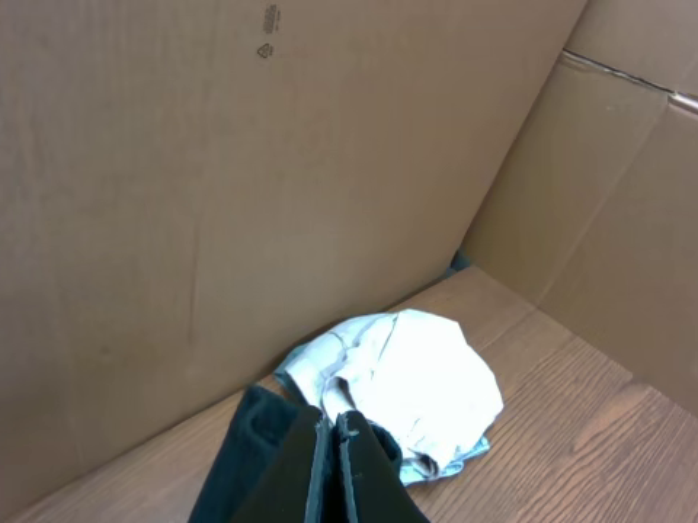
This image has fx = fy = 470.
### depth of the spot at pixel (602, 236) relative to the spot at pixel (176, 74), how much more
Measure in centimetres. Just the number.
52.0

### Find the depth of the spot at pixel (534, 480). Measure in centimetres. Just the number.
68.5

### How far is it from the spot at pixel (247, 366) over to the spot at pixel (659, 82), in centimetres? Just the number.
74.3

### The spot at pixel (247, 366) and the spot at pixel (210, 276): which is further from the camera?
spot at pixel (247, 366)

